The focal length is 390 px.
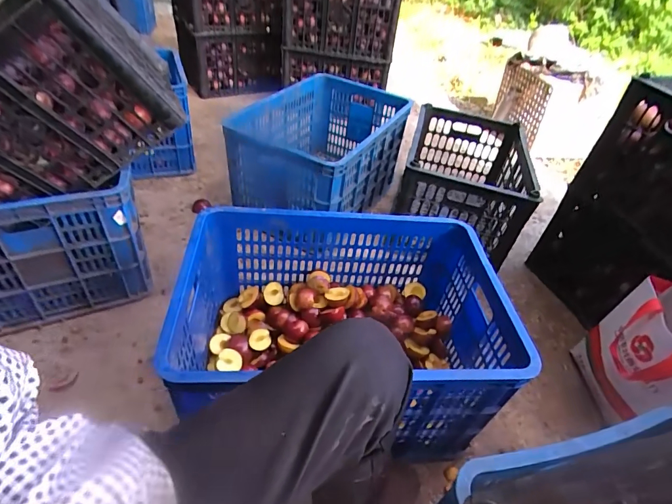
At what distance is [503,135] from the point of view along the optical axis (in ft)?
4.32

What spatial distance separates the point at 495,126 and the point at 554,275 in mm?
532

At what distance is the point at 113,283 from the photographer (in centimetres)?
88.8

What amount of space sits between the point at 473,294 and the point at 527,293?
1.393 feet

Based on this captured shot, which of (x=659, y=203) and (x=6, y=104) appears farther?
(x=659, y=203)

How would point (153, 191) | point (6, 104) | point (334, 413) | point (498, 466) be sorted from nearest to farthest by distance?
point (334, 413)
point (498, 466)
point (6, 104)
point (153, 191)

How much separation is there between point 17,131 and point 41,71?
0.12 metres

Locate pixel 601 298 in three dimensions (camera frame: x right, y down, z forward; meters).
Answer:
(0.669, 0.118, 0.989)

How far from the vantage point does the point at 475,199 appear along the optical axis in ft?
3.32

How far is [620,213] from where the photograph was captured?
36.67 inches

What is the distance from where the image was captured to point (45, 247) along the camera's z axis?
0.78 meters

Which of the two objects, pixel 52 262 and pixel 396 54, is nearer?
pixel 52 262

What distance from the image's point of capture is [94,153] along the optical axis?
774mm

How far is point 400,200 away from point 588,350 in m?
0.58

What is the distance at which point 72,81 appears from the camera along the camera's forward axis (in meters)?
0.68

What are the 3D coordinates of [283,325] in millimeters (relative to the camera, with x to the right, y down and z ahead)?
(-110, 155, 829)

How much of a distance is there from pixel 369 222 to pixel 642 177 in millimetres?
619

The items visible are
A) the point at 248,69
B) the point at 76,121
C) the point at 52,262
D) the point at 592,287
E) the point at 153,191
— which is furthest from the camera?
the point at 248,69

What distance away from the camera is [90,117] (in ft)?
2.39

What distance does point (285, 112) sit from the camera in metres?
1.41

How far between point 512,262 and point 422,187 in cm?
38.7

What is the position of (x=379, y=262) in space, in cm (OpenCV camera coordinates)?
(9.7, 2.4, 87.4)
